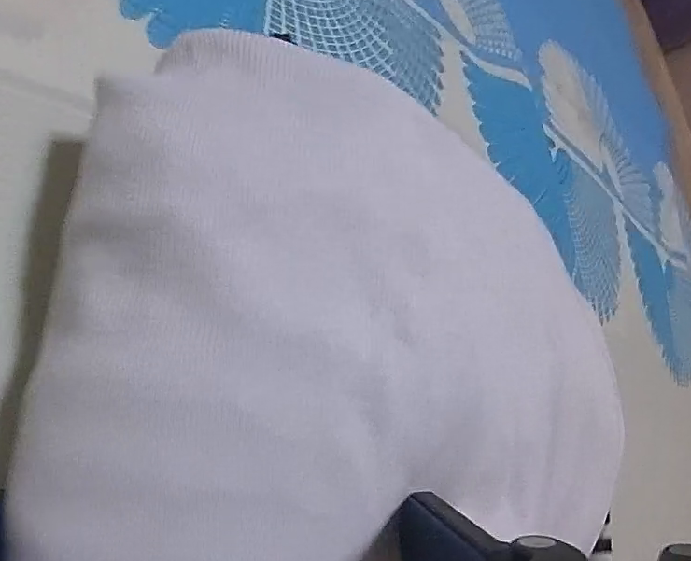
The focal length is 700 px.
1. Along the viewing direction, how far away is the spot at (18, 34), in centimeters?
about 18.0 cm
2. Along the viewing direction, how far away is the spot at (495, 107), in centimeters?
about 44.1 cm
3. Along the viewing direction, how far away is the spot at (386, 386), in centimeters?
about 14.2 cm
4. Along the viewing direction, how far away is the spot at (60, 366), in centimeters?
about 12.1 cm
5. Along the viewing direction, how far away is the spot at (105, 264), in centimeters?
about 12.5 cm
